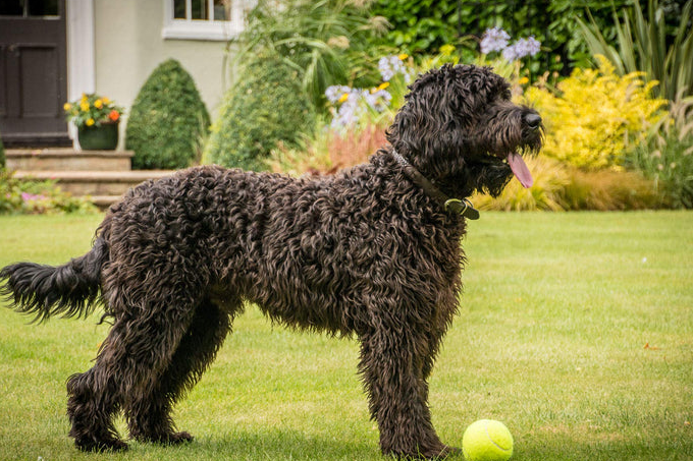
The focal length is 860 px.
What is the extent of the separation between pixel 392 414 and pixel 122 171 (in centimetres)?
1077

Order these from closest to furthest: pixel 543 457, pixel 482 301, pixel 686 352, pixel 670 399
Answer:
pixel 543 457 → pixel 670 399 → pixel 686 352 → pixel 482 301

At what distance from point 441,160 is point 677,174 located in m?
9.54

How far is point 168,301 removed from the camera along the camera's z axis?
3704 millimetres

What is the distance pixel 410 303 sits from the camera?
3.60 m

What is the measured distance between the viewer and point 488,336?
595 cm

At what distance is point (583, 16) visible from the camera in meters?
14.2

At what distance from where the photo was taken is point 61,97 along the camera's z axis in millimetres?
14561

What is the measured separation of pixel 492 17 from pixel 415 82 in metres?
11.4

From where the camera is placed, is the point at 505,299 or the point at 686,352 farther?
the point at 505,299

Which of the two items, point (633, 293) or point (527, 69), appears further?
point (527, 69)

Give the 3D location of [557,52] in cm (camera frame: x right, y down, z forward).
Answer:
(362, -305, 1476)

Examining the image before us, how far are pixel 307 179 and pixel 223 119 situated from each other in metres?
8.15

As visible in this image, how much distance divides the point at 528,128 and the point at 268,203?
45.7 inches

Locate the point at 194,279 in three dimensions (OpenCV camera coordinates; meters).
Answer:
(-0.67, 0.21, 3.75)

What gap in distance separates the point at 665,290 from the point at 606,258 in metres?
1.37

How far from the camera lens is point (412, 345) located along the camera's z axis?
142 inches

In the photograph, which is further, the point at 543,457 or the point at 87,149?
the point at 87,149

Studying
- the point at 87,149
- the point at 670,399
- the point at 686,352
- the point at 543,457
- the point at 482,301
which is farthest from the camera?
the point at 87,149

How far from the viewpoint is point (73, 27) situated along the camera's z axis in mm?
14281

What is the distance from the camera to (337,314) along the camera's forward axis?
12.3 ft

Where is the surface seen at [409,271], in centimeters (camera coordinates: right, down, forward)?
(26, 17, 361)

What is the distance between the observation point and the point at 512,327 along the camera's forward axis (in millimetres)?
6157
